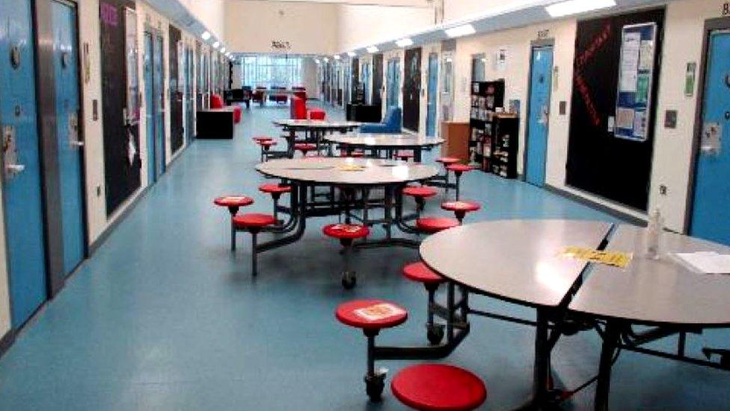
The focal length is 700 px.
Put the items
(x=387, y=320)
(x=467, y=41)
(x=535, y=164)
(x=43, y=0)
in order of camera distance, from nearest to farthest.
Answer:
(x=387, y=320), (x=43, y=0), (x=535, y=164), (x=467, y=41)

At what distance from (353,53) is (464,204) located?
1887cm

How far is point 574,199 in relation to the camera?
8797 mm

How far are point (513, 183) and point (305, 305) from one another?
6235 millimetres

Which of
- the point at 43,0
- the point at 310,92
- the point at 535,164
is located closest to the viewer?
the point at 43,0

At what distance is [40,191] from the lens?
4.36 metres

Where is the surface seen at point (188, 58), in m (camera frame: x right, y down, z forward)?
(-3.54, -2.95, 14.02)

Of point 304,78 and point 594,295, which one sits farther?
point 304,78

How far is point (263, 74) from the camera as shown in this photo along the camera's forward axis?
3928cm

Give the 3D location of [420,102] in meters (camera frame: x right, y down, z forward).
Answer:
(1.32, -2.45, 16.66)

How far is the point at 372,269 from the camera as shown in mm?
5438

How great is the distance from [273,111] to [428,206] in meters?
20.9

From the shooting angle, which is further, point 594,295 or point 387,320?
point 387,320

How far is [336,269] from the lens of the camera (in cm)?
542

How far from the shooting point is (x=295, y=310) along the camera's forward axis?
4.44 meters

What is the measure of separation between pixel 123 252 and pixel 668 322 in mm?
4646

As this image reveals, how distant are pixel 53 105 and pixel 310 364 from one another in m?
2.52

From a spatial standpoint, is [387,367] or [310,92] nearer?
[387,367]

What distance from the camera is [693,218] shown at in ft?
21.2

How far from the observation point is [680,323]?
7.20ft

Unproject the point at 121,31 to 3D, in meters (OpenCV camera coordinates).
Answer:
(-2.46, -1.76, 7.07)

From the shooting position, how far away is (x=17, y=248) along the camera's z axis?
154 inches

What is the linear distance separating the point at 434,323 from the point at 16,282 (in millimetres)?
2349
